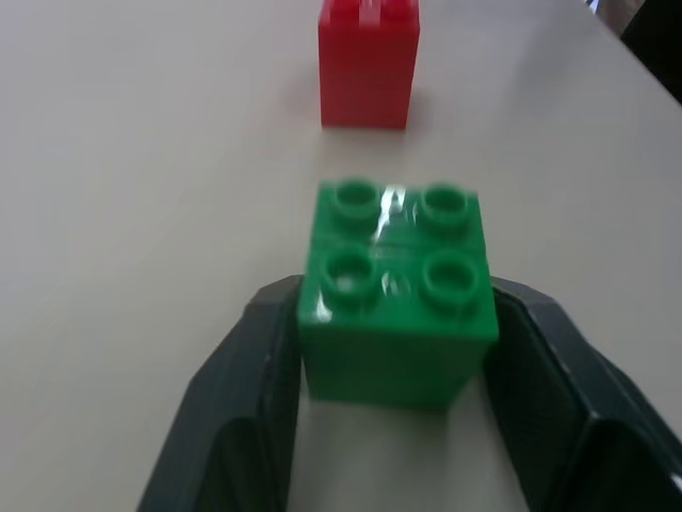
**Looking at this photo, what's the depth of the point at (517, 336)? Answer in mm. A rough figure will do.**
Approximately 77 millimeters

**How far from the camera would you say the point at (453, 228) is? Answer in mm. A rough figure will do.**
Approximately 79 millimeters

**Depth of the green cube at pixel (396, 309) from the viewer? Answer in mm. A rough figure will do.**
Approximately 71 millimeters

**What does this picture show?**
A green toy building block sits between two dark gripper fingers over a pale surface, with a red block farther away.

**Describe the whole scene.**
Two dark gripper fingers reach in from the bottom of the view, with a green studded toy block between them. A red block of a similar kind stands beyond it on a plain, light-coloured surface. A dark area is visible in the top right corner, and the picture is a little blurry.

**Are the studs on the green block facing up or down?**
Facing up

